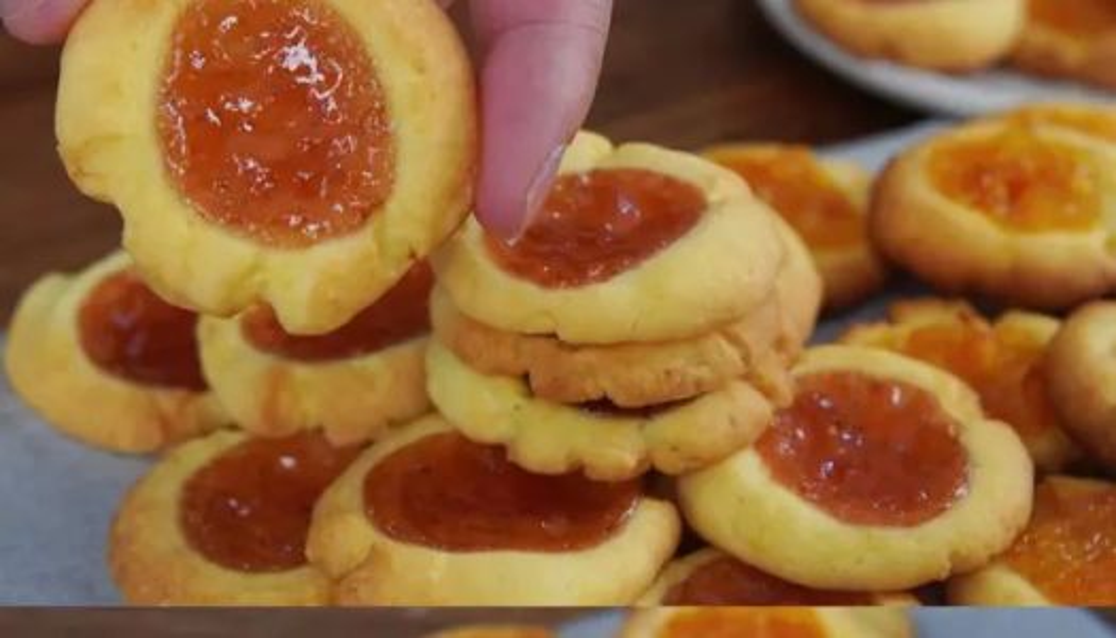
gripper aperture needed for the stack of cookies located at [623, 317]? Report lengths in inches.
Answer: 2.2 inches
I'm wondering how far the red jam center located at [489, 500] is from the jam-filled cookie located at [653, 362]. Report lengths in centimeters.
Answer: 3.3 centimeters
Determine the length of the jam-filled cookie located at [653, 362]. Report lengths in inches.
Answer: 2.0 inches
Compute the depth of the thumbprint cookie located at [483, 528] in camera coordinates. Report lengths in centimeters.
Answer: 37.8 centimeters
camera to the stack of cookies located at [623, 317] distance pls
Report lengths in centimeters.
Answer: 36.8 centimeters
